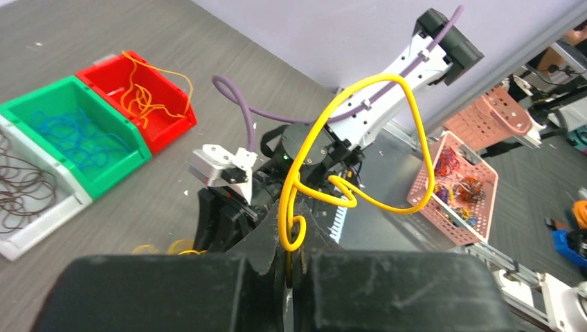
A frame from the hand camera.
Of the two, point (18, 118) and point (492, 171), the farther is point (492, 171).
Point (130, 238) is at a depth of forty-nine centimetres.
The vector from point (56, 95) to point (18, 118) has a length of six centimetres.
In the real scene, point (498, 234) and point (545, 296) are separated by one hundred sixty-four centimetres, point to point.
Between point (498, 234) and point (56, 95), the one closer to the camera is point (56, 95).
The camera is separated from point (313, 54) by eighty-eight centimetres.
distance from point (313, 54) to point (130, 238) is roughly sixty-eight centimetres
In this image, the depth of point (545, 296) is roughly eighty-two centimetres.
